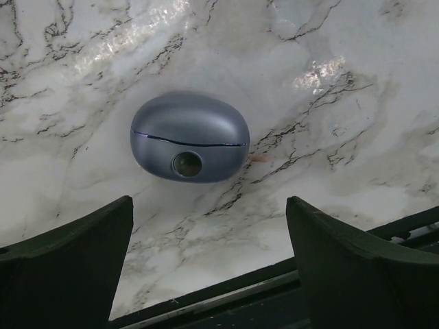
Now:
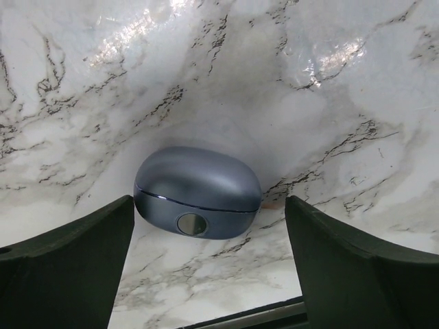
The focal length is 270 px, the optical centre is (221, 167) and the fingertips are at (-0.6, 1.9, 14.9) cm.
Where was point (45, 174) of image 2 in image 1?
[44, 124]
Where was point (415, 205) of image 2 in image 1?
[390, 157]
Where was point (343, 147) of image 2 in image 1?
[325, 98]
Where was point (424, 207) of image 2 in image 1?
[397, 159]
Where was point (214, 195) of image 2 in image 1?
[207, 133]
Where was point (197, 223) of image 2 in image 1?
[191, 164]
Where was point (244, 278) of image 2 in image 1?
[235, 239]
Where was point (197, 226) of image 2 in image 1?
[192, 167]
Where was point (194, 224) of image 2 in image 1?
[189, 165]
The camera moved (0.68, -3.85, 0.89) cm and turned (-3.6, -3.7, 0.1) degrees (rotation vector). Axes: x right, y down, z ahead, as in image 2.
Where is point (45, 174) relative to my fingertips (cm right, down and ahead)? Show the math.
Match in image 1: (44, 124)
Lens distortion: small
With the camera's turn undone = (44, 124) rotated by (3.6, 3.7, -0.1) degrees = (66, 109)
Disparity in y = 109 - 174 = -65 px
Pixels from centre = 109 - 167 = -58 px
Depth = (focal length · move down - pixels from centre · move ahead) / disparity = (270 · (-3.85) - (-58) · 0.89) / (-65) = (-1039.5 - (-51.62)) / (-65) = -987.88 / (-65) = 15.2 cm
Right of the camera = (x - centre x) · depth / focal length = (45 - 221) · 15.2 / 270 = -9.9 cm
Down from the camera = (y - centre y) · depth / focal length = (174 - 167) · 15.2 / 270 = 0.4 cm
From the fingertips = (right, down, depth) - fingertips = (-9.9, 0.4, 15.2) - (-0.6, 1.9, 14.9) = (-9.3, -1.5, 0.3) cm
Between the fingers? no
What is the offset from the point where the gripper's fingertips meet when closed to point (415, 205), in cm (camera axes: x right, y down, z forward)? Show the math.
Match in image 1: (390, 157)
Lens distortion: small
With the camera's turn undone = (390, 157) rotated by (3.6, 3.7, -0.1) degrees = (416, 139)
Disparity in y = 139 - 205 = -66 px
Pixels from centre = 139 - 167 = -28 px
Depth = (focal length · move down - pixels from centre · move ahead) / disparity = (270 · (-3.85) - (-28) · 0.89) / (-66) = (-1039.5 - (-24.92)) / (-66) = -1014.58 / (-66) = 15.4 cm
Right of the camera ≈ 11.2 cm
Down from the camera ≈ 2.2 cm
From the fingertips = (right, down, depth) - fingertips = (11.2, 2.2, 15.4) - (-0.6, 1.9, 14.9) = (11.8, 0.3, 0.5) cm
Between the fingers? no
